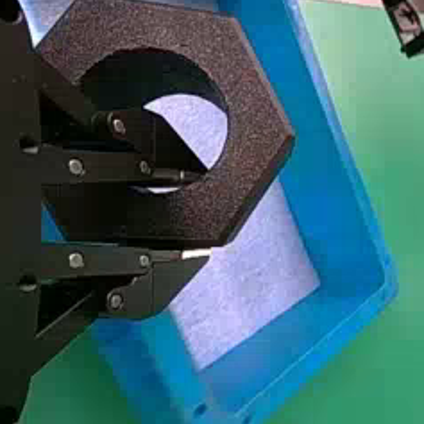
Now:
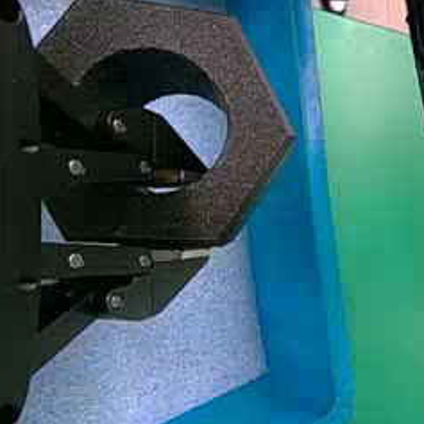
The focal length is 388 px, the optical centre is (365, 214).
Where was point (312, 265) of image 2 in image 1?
[340, 180]
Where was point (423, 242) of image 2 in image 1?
[406, 174]
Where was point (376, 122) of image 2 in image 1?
[345, 81]
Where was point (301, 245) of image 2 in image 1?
[327, 169]
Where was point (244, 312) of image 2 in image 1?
[292, 241]
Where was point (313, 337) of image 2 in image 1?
[354, 236]
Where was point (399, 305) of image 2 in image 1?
[402, 227]
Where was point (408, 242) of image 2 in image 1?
[395, 175]
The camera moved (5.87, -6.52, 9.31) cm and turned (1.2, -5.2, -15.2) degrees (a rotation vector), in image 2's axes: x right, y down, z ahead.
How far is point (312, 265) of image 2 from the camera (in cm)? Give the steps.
Match in image 1: (340, 180)
Lens distortion: small
With the camera's turn undone = (340, 180) rotated by (-1.2, 5.2, 15.2) degrees = (384, 187)
Parallax in y = 187 − 265 = -78 px
Pixels from centre = 187 − 214 = -27 px
Depth = (focal length × move down − pixels from centre × move ahead) ÷ parallax = (388 × (-6.52) − (-27) × 9.31) ÷ (-78) = (-2529.76 − (-251.37)) ÷ (-78) = -2278.39 ÷ (-78) = 29.2 cm
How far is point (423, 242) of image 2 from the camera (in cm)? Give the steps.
Match in image 1: (406, 174)
Lens distortion: small
With the camera's turn undone = (406, 174) rotated by (-1.2, 5.2, 15.2) degrees = (450, 199)
Parallax in y = 199 − 242 = -43 px
Pixels from centre = 199 − 214 = -15 px
Depth = (focal length × move down − pixels from centre × move ahead) ÷ parallax = (388 × (-6.52) − (-15) × 9.31) ÷ (-43) = (-2529.76 − (-139.65)) ÷ (-43) = -2390.11 ÷ (-43) = 55.6 cm
